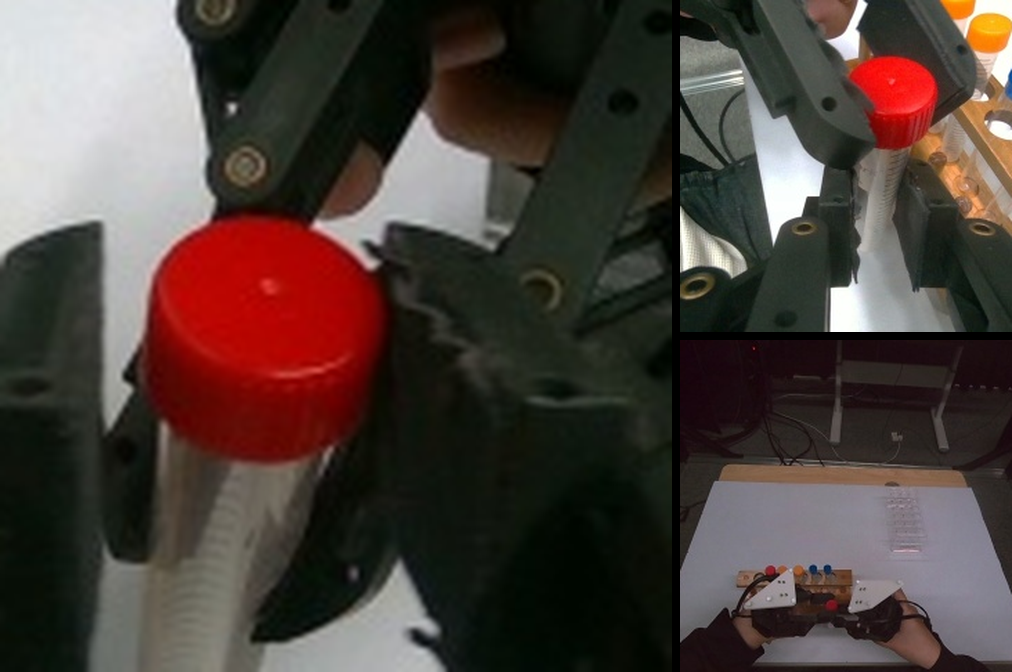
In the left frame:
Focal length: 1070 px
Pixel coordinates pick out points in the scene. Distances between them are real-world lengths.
Point 522,326 and point 390,624 sit about 19.8 centimetres from each other.
The straight-line distance between point 223,188 and point 194,576 is 4.7 centimetres.
Measured from the camera, the red cap seen at 267,336 is 9.3 centimetres away.
Between point 320,194 and point 194,576, the object deeper in the scene is point 320,194.
The straight-line distance between point 394,517 and the red cap seen at 267,336 is 1.9 centimetres.
The distance between the lens and point 223,188 is 13.1 centimetres.
The camera's distance to point 492,134 is greater than its distance to point 522,326 by 11.6 centimetres.
Comparing how far point 394,517 and point 390,624 are from the camera, the farther is point 390,624.
